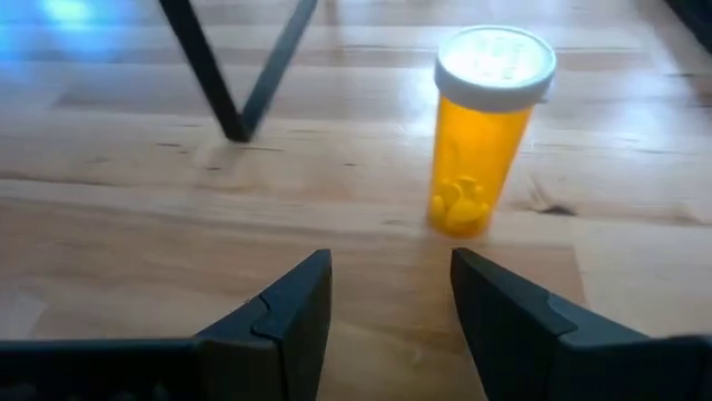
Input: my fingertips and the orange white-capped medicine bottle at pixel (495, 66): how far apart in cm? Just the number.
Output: 6.0
